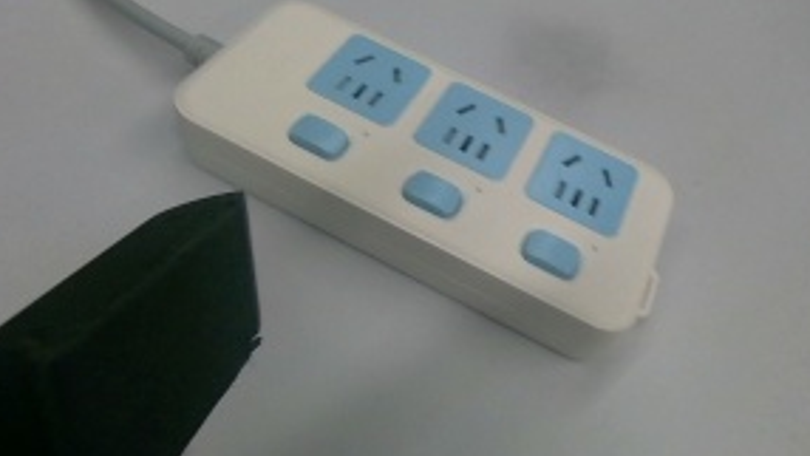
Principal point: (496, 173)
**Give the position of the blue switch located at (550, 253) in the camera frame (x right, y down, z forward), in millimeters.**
(17, 25, 194)

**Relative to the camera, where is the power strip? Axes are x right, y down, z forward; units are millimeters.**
(2, 11, 200)

